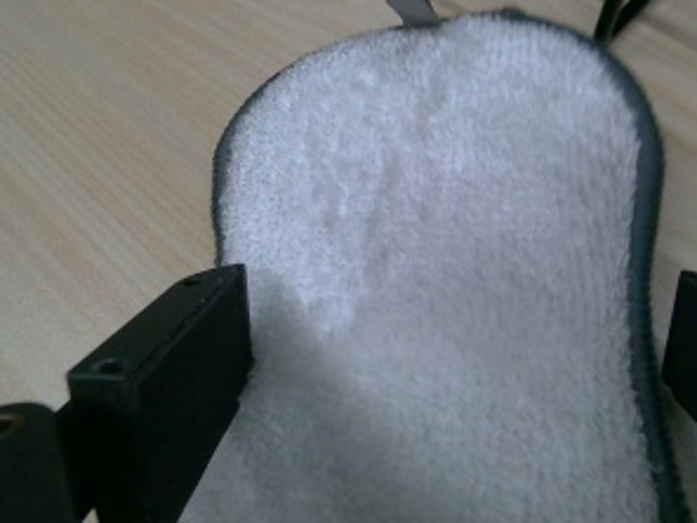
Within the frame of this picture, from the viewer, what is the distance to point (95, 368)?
2.50 inches

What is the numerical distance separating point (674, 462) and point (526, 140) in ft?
0.21

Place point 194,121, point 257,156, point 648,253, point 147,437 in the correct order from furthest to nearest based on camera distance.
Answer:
1. point 194,121
2. point 257,156
3. point 648,253
4. point 147,437

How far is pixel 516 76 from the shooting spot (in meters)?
0.11

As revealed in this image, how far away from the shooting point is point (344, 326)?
0.314ft

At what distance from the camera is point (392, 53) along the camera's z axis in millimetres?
121

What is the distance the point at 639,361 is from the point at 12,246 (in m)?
0.15

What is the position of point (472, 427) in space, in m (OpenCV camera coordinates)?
(0.021, 0.028, 0.084)

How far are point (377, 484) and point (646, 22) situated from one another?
0.13 meters

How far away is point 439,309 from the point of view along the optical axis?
93 mm

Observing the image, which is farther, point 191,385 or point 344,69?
point 344,69

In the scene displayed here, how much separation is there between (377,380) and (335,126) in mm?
57

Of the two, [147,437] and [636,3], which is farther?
[636,3]

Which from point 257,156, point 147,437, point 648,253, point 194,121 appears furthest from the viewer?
point 194,121

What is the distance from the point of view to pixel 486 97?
0.11 meters

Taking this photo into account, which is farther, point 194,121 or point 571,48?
point 194,121

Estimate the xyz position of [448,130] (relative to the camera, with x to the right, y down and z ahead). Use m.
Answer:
(0.021, -0.028, 0.106)

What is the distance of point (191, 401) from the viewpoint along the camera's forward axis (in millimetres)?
76

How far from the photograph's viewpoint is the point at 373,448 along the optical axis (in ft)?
0.29

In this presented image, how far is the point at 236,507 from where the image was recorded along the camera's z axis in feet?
0.29

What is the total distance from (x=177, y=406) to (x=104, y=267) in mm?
74

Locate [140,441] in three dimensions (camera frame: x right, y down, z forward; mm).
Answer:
(-24, 21, 64)
